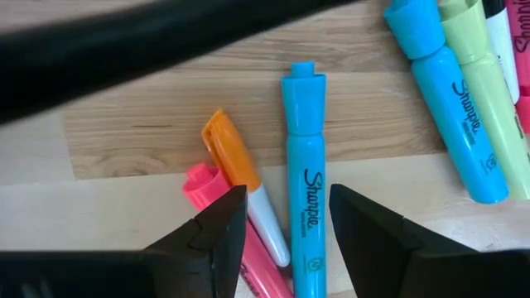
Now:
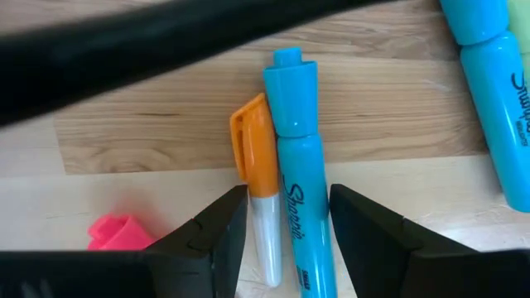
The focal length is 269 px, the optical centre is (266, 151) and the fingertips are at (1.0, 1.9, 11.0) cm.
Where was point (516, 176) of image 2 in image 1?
[470, 171]
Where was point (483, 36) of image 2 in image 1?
[427, 51]
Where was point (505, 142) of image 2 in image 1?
[457, 141]
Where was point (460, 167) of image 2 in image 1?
[424, 165]
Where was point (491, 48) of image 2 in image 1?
[434, 61]
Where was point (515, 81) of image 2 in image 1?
[456, 88]
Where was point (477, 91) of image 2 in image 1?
[429, 97]
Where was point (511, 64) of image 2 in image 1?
[452, 74]
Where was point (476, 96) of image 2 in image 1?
[429, 101]
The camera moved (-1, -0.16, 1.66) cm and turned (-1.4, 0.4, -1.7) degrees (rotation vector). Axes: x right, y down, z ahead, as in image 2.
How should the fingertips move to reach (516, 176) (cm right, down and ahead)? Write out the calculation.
Same point in image 1: (470, 171)
Lens distortion: small
Corrected for the turn = (470, 171) rotated by (1.4, -0.4, 1.7) degrees = (466, 170)
Shift in x = 466 − 516 = -50 px
Pixels from centre = 466 − 266 = 200 px
Depth = (focal length × move right − pixels from centre × move ahead) / shift = (269 × (-1) − 200 × 1.66) / (-50) = (-269 − 332) / (-50) = -601 / (-50) = 12.0 cm
Right of the camera = (x − centre x) × depth / focal length = (516 − 266) × 12.0 / 269 = 11.2 cm
Down from the camera = (y − centre y) × depth / focal length = (176 − 151) × 12.0 / 269 = 1.1 cm
From the fingertips = (right, down, depth) − fingertips = (11.2, 1.1, 12.0) − (1.0, 1.9, 11.0) = (10.2, -0.8, 1.0) cm
Is that point where the fingertips would close? no
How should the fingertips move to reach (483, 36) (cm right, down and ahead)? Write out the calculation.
Same point in image 1: (427, 51)
Lens distortion: small
Corrected for the turn = (427, 51) rotated by (1.4, -0.4, 1.7) degrees = (429, 49)
Shift in x = 429 − 483 = -54 px
Pixels from centre = 429 − 266 = 163 px
Depth = (focal length × move right − pixels from centre × move ahead) / shift = (269 × (-1) − 163 × 1.66) / (-54) = (-269 − 270.58) / (-54) = -539.58 / (-54) = 10.0 cm
Right of the camera ≈ 8.2 cm
Down from the camera ≈ -4.4 cm
From the fingertips = (right, down, depth) − fingertips = (8.2, -4.4, 10.0) − (1.0, 1.9, 11.0) = (7.2, -6.3, -1.0) cm
Is that point where the fingertips would close? no
